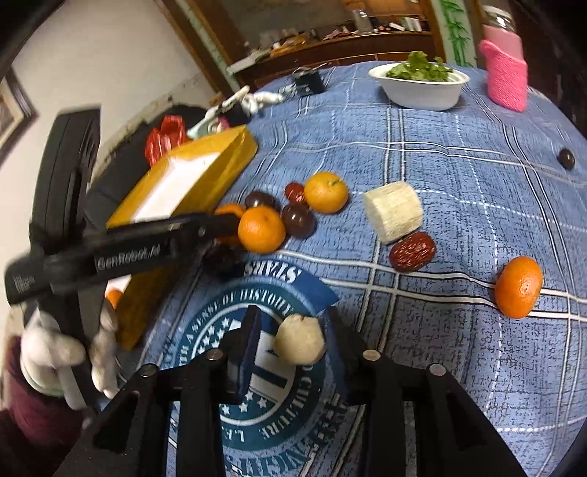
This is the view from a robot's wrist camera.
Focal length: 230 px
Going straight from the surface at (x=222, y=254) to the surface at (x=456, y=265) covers 16.9 cm.
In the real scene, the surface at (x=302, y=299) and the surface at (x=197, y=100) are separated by 193.2 cm, point to point.
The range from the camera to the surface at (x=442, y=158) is 16.5 cm.
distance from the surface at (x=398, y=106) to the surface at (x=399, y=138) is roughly 9.8 cm
